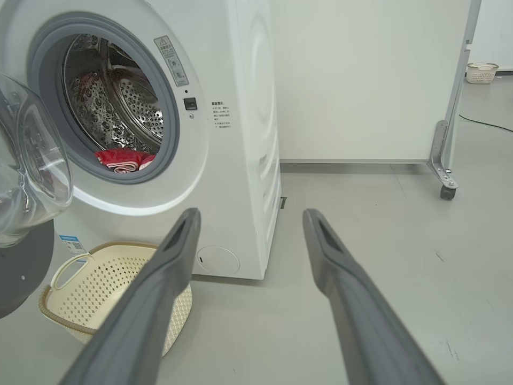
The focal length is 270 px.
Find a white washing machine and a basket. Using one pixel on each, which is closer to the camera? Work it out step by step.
White washing machine: pixel (190, 47), depth ≈ 41.1 cm
Basket: pixel (76, 302), depth ≈ 62.4 cm
Compare the depths: 41.1 < 62.4
Closer: white washing machine
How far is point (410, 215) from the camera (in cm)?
89.4
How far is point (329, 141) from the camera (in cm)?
106.5
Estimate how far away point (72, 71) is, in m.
0.60
